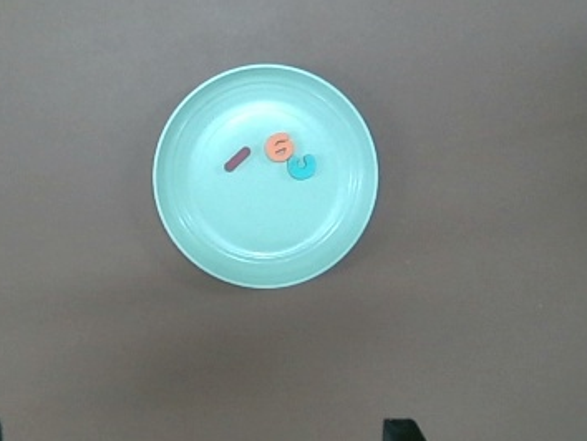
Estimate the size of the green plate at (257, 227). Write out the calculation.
Physical size ≈ 19.7 cm
Edges: (153, 176), (377, 176)
Size in the image = 377 − 153 = 224 px
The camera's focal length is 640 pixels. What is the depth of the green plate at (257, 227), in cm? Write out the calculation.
Depth = focal length × physical size / size in the image = 640 × 19.7 / 224 = 56.3 cm
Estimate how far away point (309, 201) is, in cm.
58.3
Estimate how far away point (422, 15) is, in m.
0.576
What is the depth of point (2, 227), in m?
0.589
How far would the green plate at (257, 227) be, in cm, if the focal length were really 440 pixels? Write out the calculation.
Depth = focal length × physical size / size in the image = 440 × 19.7 / 224 = 38.7 cm
